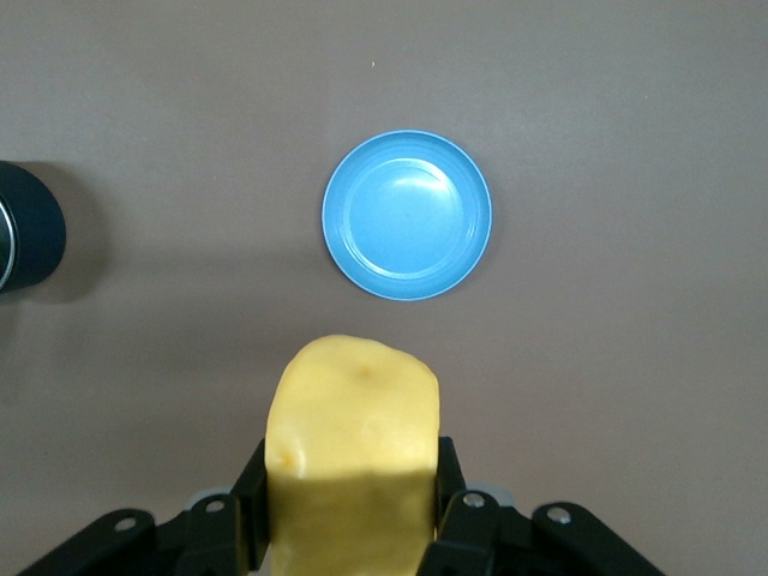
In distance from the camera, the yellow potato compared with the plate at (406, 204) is closer.
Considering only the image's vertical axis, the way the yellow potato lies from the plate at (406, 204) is down.
